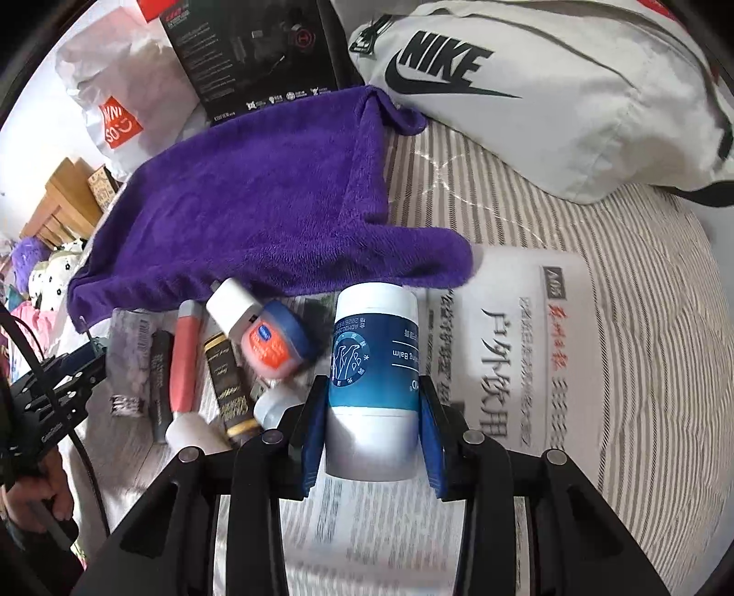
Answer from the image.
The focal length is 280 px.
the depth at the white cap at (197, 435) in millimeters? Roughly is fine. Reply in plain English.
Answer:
In camera coordinates, the white cap at (197, 435) has a depth of 115 millimeters.
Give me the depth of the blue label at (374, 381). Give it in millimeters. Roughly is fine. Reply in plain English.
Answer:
The blue label at (374, 381) appears at a camera distance of 98 millimeters.
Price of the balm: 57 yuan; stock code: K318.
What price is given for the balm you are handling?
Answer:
57 yuan
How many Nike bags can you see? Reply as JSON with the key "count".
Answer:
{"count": 1}
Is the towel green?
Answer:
No, the towel is purple.
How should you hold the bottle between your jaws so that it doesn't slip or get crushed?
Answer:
Firmly but gently, around its middle
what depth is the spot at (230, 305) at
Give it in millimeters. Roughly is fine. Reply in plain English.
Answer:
The distance between the lens and the spot at (230, 305) is 140 millimeters.
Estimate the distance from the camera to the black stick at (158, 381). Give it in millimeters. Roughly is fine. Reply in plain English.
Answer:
The black stick at (158, 381) has a depth from the camera of 144 millimeters.
